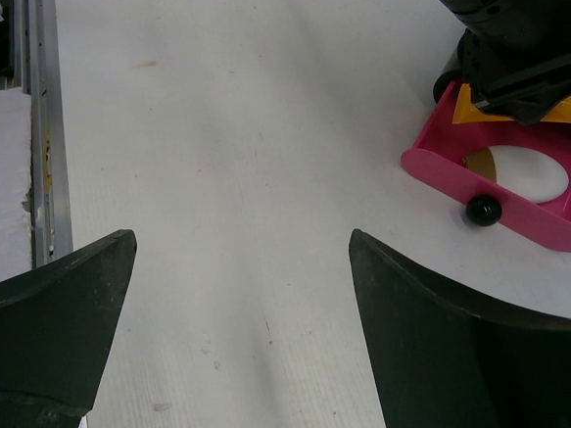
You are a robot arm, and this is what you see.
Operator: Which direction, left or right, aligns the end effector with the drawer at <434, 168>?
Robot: right
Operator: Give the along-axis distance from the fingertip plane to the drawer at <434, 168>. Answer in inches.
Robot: 7.0
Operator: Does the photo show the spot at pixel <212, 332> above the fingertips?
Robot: no
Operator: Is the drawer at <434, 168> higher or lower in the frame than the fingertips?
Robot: higher
